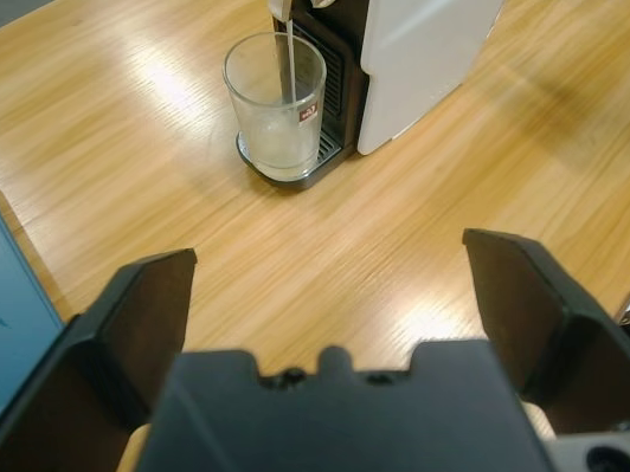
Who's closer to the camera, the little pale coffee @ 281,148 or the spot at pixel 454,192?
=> Looking at the little pale coffee @ 281,148 and the spot at pixel 454,192, the camera sits closer to the little pale coffee @ 281,148.
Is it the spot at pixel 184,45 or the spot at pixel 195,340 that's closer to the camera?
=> Of the spot at pixel 184,45 and the spot at pixel 195,340, the camera is closer to the spot at pixel 195,340.
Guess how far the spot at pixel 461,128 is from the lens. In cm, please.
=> The photo places the spot at pixel 461,128 at a depth of 38.9 cm.
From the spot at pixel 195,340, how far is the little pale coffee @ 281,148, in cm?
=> The direct distance between the spot at pixel 195,340 and the little pale coffee @ 281,148 works out to 16.9 cm.
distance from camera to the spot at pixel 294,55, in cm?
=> Measured from the camera, the spot at pixel 294,55 is 28.2 cm away.
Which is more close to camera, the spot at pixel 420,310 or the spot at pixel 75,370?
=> For the spot at pixel 420,310 versus the spot at pixel 75,370, closer to the camera is the spot at pixel 75,370.
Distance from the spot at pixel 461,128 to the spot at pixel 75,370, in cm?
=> Taking depth into account, the spot at pixel 75,370 and the spot at pixel 461,128 are 40.6 cm apart.
